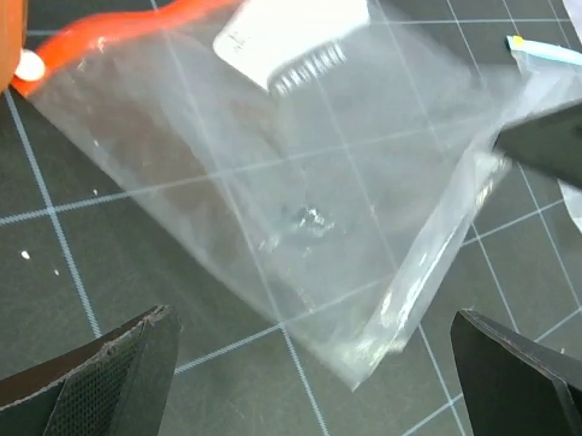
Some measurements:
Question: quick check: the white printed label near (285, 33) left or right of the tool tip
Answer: Left.

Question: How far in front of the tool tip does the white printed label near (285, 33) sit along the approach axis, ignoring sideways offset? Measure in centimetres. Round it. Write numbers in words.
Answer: Twenty-nine centimetres.

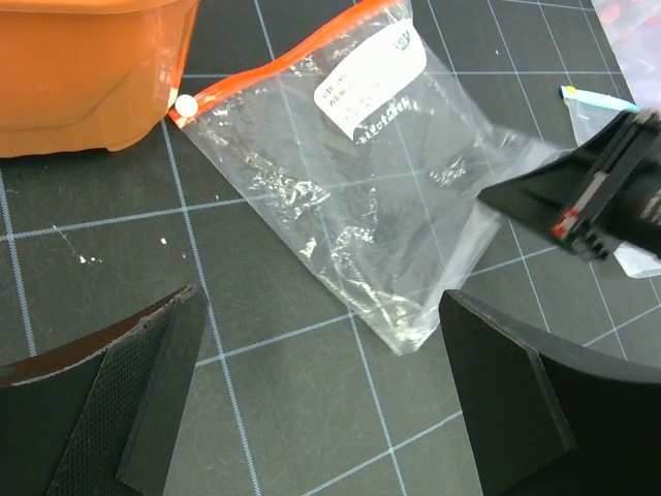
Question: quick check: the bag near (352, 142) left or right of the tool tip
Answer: Right.

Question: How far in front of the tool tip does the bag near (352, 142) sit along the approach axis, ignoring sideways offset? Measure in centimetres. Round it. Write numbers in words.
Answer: Twenty-three centimetres.

